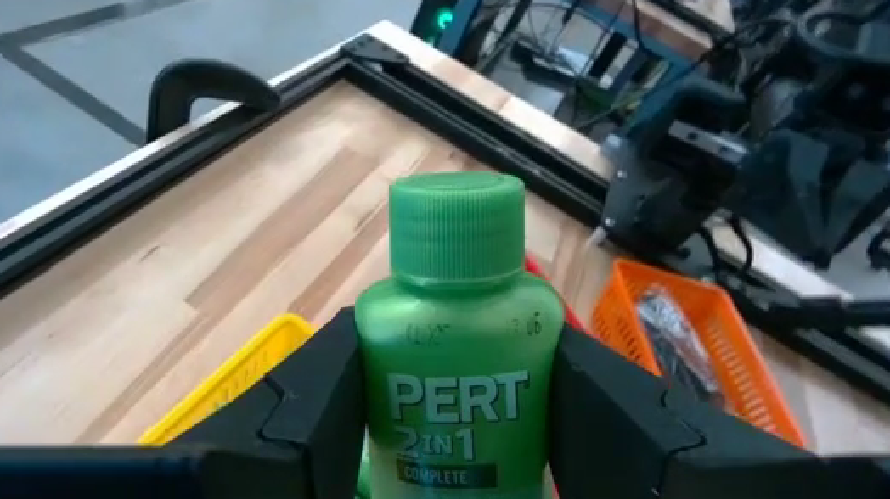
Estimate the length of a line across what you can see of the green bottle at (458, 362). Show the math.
Real size ≈ 2.9 cm
Edge pixels: (366, 362), (551, 362)
Size in pixels = 551 − 366 = 185 px
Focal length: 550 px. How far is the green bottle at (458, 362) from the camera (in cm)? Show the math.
Distance from the camera = focal length × real size ÷ size in pixels = 550 × 2.9 ÷ 185 = 8.6 cm
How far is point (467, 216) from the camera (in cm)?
8.3
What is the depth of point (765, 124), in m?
0.349
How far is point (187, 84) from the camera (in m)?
0.424
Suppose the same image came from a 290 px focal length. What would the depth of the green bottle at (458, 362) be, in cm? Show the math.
Distance from the camera = focal length × real size ÷ size in pixels = 290 × 2.9 ÷ 185 = 4.5 cm
